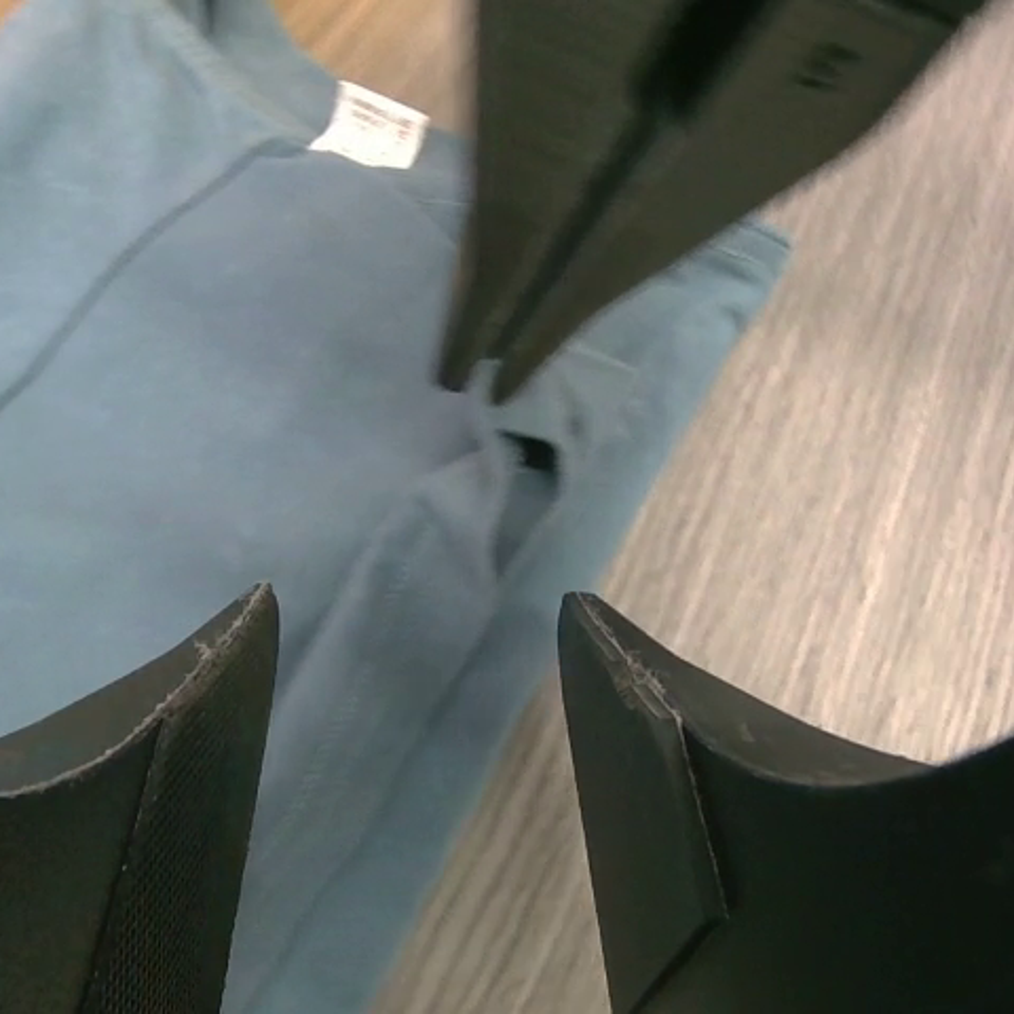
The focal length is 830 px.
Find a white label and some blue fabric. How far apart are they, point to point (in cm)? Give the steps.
White label: at (374, 132), depth: about 24.1 cm
Blue fabric: at (102, 336), depth: about 20.7 cm
Gap across the image: about 9.4 cm
Depth gap = 24.1 - 20.7 = 3.4 cm
Distance = sqrt(gap across the image^2 + depth gap^2) = sqrt(9.4^2 + 3.4^2) = 10.0 cm
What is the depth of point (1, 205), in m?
0.22
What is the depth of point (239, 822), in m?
0.12
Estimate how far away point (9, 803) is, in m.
0.06
